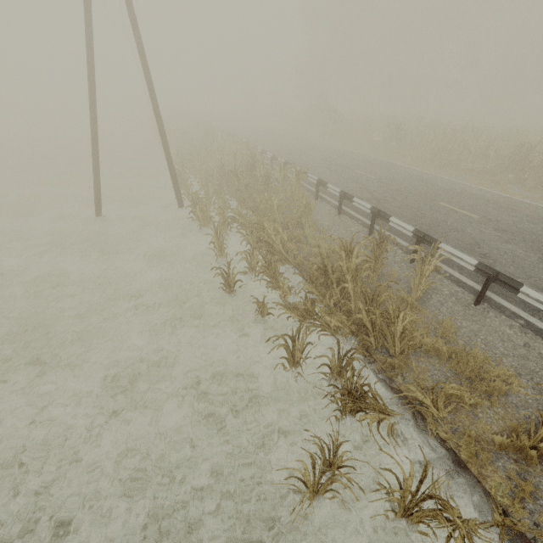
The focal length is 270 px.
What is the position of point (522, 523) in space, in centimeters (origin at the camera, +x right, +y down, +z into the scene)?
(294, 296, 318)

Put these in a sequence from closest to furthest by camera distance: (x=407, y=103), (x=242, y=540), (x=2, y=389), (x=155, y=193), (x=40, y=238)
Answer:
(x=242, y=540), (x=2, y=389), (x=40, y=238), (x=155, y=193), (x=407, y=103)

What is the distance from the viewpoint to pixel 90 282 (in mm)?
9359

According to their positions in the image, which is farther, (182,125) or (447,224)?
(182,125)

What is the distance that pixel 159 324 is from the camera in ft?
24.9

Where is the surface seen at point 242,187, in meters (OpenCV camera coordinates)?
(-1.31, -3.74, 12.16)

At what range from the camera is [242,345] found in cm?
688

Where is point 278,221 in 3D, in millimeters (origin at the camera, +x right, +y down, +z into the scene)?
(269, -1850, 10117)

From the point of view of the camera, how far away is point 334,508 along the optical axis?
4.19 metres

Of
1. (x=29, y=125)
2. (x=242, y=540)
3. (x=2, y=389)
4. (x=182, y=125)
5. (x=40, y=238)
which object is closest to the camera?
(x=242, y=540)

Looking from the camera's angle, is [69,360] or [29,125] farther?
[29,125]

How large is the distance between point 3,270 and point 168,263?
6.02 meters

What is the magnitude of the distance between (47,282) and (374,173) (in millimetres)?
15932

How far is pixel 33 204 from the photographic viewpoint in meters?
15.9

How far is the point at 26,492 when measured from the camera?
177 inches

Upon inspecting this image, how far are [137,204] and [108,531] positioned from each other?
1440 cm

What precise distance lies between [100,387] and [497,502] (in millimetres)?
7193

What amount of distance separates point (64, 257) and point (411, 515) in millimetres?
12835

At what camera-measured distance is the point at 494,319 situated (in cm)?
621

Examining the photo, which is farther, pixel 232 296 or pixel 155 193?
pixel 155 193

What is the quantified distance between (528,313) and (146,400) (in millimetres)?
8640

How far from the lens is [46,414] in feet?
18.3

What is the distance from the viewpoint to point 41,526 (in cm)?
413
